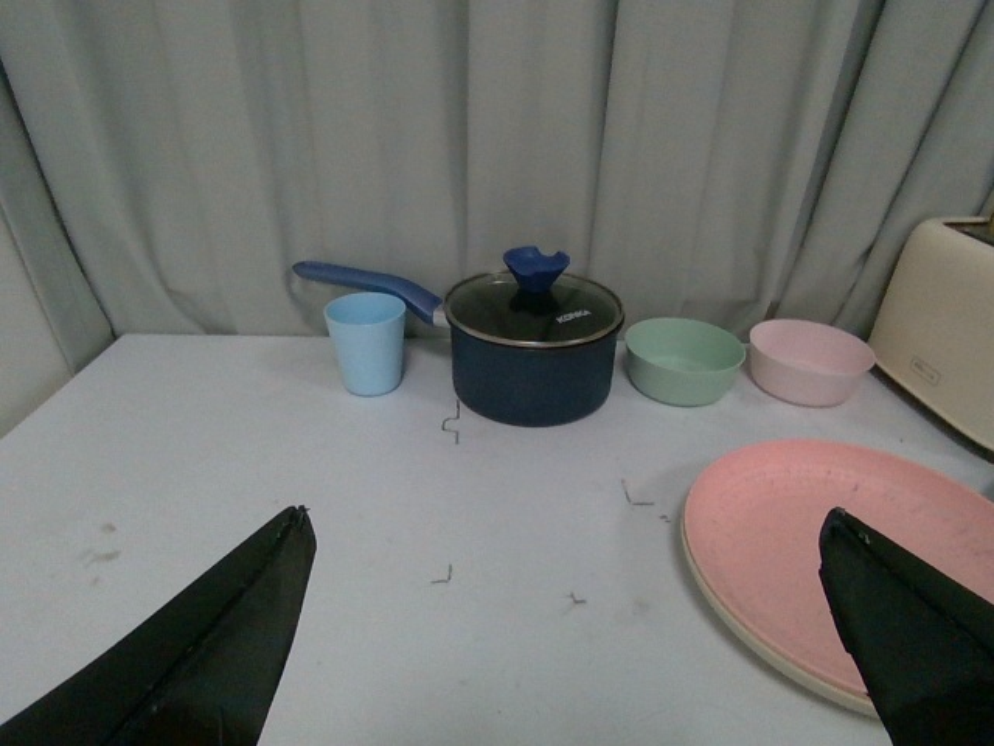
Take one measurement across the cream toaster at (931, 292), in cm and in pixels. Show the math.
Real size ~ 18.3 cm
Edges: (931, 219), (931, 409)
Apparent size = 409 - 219 = 190 px
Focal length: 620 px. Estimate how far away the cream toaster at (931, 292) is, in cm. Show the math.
Depth = focal length * real size / apparent size = 620 * 18.3 / 190 = 59.7 cm
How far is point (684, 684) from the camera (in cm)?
35.2
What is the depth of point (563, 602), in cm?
40.2
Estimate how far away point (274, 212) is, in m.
0.607
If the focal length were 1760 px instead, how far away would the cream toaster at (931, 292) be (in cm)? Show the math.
Depth = focal length * real size / apparent size = 1760 * 18.3 / 190 = 169.5 cm
